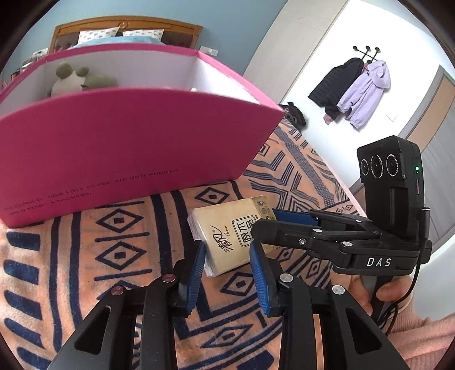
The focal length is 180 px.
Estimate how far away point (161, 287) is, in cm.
6.9
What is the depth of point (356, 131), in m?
1.093
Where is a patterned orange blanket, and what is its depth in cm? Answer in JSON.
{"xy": [85, 256], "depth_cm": 9.9}
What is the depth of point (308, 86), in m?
1.355
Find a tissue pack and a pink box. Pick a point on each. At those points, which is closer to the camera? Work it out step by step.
Tissue pack: at (227, 239), depth ≈ 12.8 cm
Pink box: at (127, 136), depth ≈ 9.2 cm
Depths: 9.2 < 12.8
Answer: pink box
